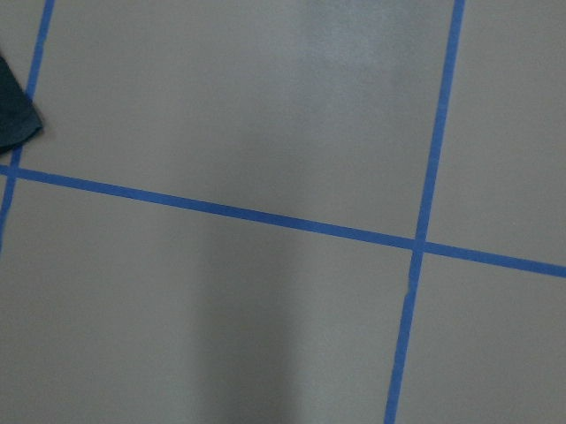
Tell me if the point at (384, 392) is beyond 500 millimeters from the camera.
nope

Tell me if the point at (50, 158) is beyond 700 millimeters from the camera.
nope

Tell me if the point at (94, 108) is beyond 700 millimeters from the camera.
nope

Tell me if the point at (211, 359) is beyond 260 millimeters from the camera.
yep

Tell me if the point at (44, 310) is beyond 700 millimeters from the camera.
nope

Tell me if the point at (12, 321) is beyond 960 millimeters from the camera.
nope

